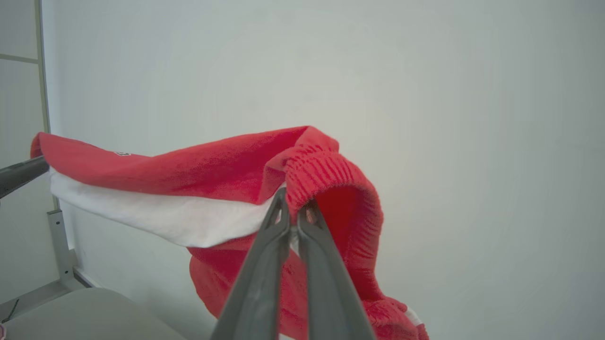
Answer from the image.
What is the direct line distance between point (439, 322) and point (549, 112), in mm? 328 millimetres
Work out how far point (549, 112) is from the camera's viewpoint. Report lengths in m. 0.258 metres
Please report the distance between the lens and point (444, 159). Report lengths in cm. 31.6 centimetres
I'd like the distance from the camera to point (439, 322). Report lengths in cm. 34.8 centimetres
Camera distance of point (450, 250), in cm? 33.1 centimetres
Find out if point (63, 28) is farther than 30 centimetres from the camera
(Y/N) Y
